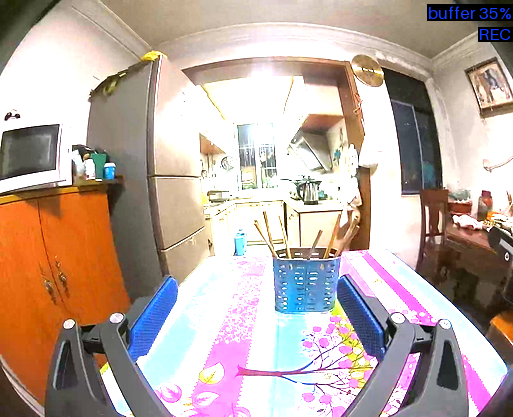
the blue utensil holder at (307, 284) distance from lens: 40 cm
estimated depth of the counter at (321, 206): 175 cm
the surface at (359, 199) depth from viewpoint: 149 cm
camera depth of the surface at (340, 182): 205 cm
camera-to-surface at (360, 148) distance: 141 cm
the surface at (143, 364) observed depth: 25 cm
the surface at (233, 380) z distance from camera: 24 cm
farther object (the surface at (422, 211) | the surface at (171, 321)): the surface at (422, 211)
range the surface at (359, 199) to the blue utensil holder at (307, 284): 136 cm
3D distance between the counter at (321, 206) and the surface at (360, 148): 65 cm
